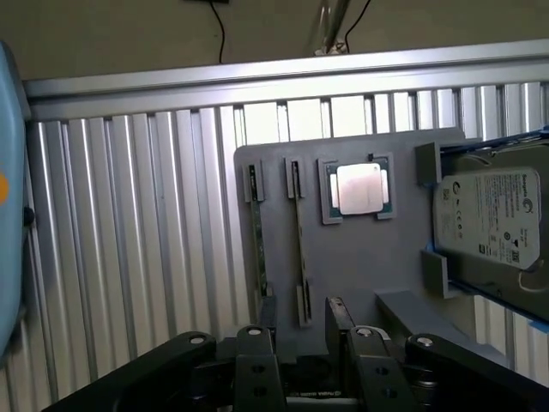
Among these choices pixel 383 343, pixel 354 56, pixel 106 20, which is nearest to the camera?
pixel 383 343

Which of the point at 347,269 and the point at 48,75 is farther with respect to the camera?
the point at 48,75

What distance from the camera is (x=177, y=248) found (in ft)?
1.033

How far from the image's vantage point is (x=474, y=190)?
235 millimetres

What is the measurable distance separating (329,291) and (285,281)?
42 mm

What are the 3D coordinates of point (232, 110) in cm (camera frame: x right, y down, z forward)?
(-3.7, -9.1, 30.8)

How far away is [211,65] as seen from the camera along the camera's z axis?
304 mm

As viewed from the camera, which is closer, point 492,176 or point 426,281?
point 492,176

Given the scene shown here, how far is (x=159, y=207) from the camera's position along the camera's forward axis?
315 millimetres

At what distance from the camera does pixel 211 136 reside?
309 millimetres

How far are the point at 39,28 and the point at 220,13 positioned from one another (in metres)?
0.622

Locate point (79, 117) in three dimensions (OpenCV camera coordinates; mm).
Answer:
(-179, -86, 309)

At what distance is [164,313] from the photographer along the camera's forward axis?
1.038ft

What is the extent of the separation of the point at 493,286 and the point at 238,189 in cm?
21.1

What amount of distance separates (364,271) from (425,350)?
0.702ft

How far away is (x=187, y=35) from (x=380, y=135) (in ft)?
3.465

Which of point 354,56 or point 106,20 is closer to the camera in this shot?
point 354,56

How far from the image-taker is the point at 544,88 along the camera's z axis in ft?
1.009

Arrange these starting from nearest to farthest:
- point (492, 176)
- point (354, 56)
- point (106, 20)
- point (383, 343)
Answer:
point (383, 343)
point (492, 176)
point (354, 56)
point (106, 20)

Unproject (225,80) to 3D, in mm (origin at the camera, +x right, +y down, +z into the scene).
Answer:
(-44, -117, 304)

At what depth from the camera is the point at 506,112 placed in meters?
0.306

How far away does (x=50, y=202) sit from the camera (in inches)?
12.32

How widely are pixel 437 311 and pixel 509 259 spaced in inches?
4.63
